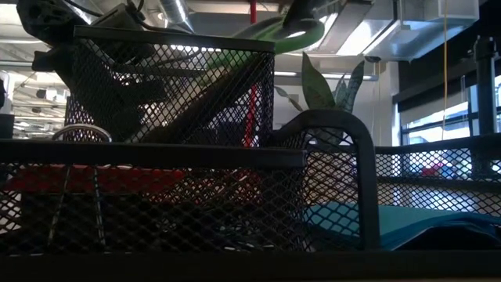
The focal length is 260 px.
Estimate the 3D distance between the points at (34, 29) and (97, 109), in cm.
13.2
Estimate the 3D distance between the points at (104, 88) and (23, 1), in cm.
15.7
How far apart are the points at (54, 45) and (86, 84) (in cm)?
9.2
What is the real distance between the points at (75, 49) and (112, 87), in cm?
6.2
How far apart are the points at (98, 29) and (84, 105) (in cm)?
10.4
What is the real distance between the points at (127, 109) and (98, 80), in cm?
8.6
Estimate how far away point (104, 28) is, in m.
0.332
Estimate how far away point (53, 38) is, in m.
0.350
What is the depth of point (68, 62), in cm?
33.3
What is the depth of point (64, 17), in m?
0.328
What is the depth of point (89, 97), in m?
0.346
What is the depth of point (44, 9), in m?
0.332
